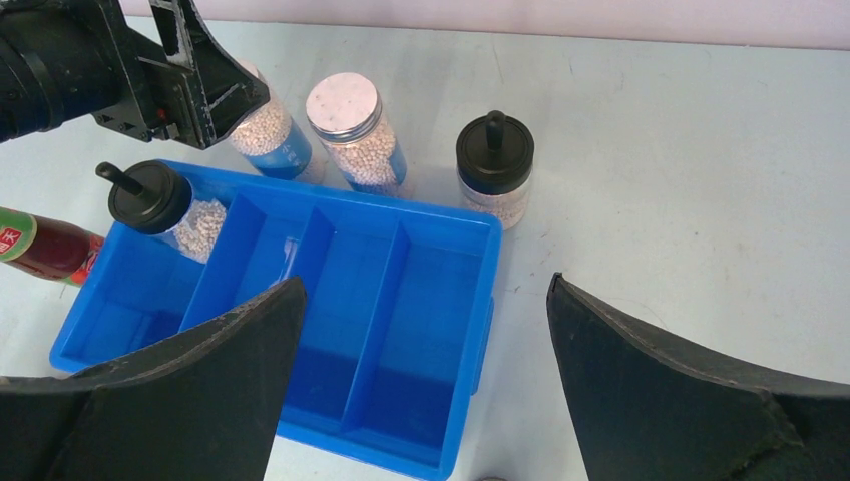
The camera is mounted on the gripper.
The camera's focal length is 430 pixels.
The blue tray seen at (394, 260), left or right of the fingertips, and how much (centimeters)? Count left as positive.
+2.8
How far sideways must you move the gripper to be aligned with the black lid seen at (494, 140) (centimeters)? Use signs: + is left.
-5.1
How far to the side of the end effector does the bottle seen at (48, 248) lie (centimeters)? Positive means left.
+31.9
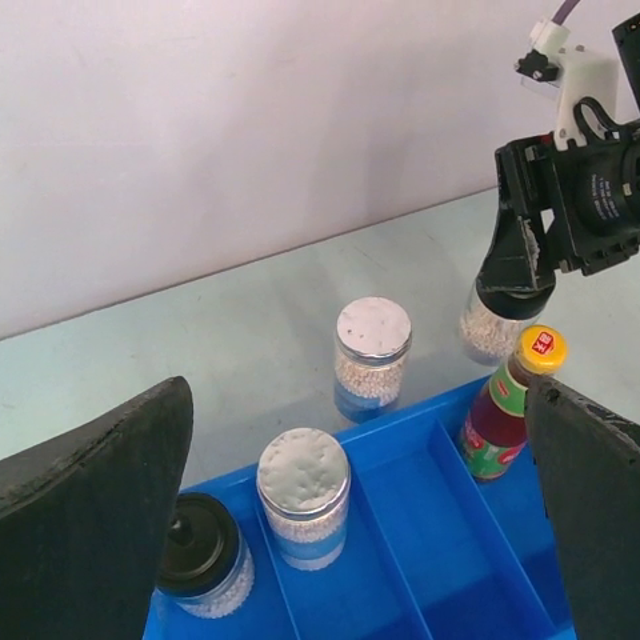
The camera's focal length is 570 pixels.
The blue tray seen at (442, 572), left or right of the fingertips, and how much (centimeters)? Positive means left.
-6.5
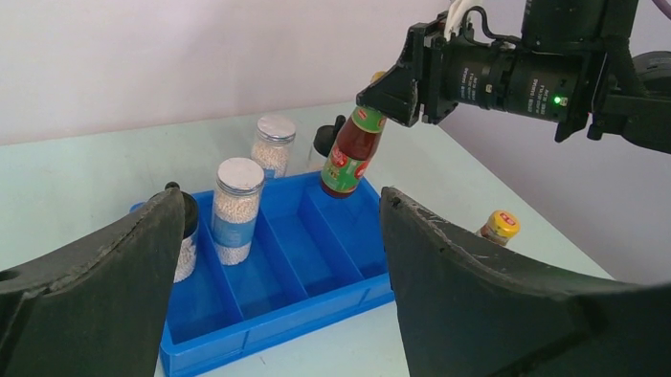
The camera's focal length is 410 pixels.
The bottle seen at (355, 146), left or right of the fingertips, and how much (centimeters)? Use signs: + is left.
-8.8
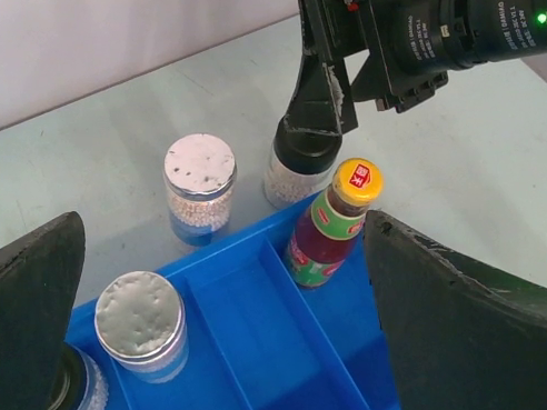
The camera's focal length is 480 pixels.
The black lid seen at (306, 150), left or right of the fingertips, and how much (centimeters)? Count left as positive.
-7.3
